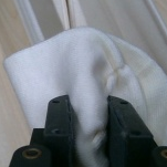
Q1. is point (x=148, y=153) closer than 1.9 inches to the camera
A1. No

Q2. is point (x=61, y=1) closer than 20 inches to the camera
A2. Yes

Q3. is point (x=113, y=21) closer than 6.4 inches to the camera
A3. No

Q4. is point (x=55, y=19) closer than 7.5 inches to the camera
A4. No

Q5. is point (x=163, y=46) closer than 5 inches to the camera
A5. No

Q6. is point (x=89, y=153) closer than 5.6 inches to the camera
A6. Yes

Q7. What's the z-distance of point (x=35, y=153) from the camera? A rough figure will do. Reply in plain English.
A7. From the lens, point (x=35, y=153) is about 3 inches away.

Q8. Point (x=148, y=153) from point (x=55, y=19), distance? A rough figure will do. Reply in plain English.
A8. A straight line from point (x=148, y=153) to point (x=55, y=19) would be 10 inches long.

